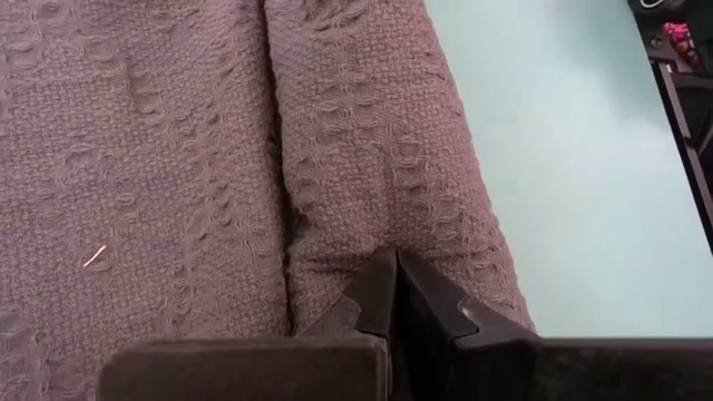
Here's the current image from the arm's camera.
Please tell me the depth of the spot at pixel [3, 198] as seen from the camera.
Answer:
0.112 m
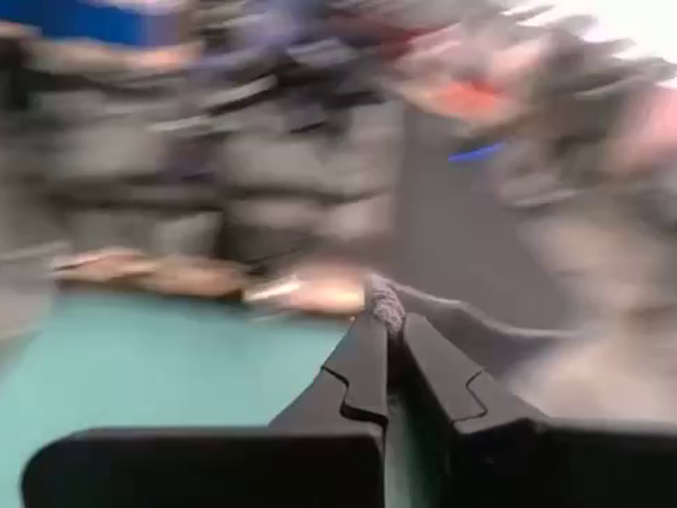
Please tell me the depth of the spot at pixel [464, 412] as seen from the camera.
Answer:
0.061 m
